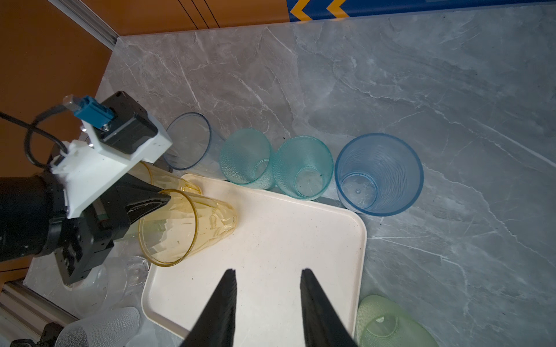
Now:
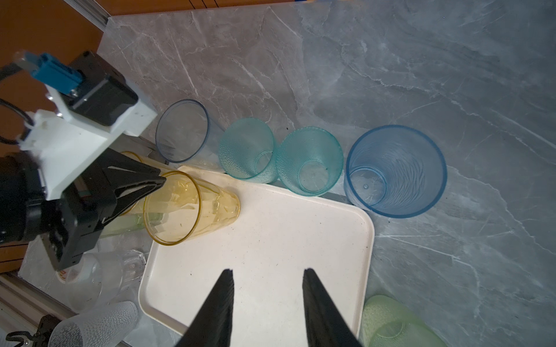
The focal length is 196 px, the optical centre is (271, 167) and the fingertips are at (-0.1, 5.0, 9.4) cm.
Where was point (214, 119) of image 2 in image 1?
[215, 130]
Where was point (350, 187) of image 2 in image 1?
[341, 191]
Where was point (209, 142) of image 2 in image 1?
[211, 150]
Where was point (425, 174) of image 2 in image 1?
[407, 177]
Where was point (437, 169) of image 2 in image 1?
[415, 171]
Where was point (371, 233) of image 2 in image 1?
[363, 235]
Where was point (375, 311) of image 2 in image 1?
[368, 309]
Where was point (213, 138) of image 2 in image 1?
[214, 148]
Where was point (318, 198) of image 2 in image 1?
[313, 202]
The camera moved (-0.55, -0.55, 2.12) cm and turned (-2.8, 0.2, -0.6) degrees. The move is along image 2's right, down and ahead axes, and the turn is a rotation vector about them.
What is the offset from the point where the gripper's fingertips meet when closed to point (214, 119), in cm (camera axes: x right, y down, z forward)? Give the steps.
Match in image 1: (215, 130)
Lens distortion: small
Without the rotation = (215, 130) rotated by (2.8, -0.2, 0.6) degrees = (214, 119)
Parallax in x = 214 - 214 = 0 px, too small to triangulate
Depth: about 27.0 cm
Right of the camera: about -7.9 cm
Down from the camera: about -6.2 cm
From the fingertips = (right, down, depth) - fingertips = (-7.9, -6.2, 27.0) - (-0.1, 5.0, 9.4) = (-7.8, -11.2, 17.6) cm
Would the fingertips close on that exact spot? no
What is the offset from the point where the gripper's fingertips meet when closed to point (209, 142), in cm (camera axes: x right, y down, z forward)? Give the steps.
Match in image 1: (211, 150)
Lens distortion: small
Without the rotation = (211, 150) rotated by (2.8, -0.2, 0.6) degrees = (210, 140)
Parallax in y = 140 - 142 = -2 px, too small to triangulate
Depth: about 25.1 cm
Right of the camera = (x - centre x) * depth / focal length = (209 - 271) * 25.1 / 196 = -7.9 cm
Down from the camera = (y - centre y) * depth / focal length = (142 - 167) * 25.1 / 196 = -3.2 cm
From the fingertips = (right, down, depth) - fingertips = (-7.9, -3.2, 25.1) - (-0.1, 5.0, 9.4) = (-7.8, -8.2, 15.7) cm
Would the fingertips close on that exact spot? no
